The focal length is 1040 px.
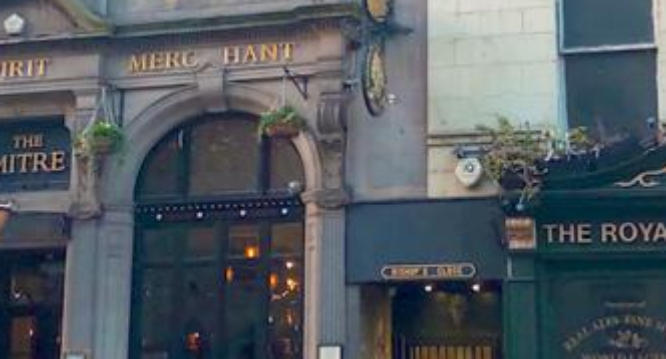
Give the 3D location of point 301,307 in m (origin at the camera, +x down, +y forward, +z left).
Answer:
(1.50, 12.34, 0.35)

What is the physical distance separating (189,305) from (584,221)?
198 inches

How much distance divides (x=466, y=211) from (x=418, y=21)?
8.18 ft

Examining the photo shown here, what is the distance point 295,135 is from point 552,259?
11.4ft

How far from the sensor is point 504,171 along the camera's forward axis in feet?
35.3

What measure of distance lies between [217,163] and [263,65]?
4.57 ft

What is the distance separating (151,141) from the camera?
1335 cm

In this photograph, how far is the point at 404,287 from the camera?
12.3 metres

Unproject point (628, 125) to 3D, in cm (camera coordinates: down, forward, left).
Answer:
(-62, 1140, -330)

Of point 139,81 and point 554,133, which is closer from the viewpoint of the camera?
point 554,133

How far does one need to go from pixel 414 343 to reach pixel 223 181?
121 inches

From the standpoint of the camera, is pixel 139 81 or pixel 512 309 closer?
pixel 512 309

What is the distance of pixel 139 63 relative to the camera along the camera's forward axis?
44.0 feet

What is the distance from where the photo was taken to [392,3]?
1251cm

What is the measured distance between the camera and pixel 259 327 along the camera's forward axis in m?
12.5

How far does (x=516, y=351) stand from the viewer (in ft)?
34.7

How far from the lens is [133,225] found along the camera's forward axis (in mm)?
13261

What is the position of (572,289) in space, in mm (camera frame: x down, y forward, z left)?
(1148, 10645, -2488)

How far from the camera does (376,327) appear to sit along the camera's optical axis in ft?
39.8

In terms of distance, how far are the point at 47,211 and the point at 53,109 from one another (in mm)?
1319

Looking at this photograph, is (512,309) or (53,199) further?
(53,199)
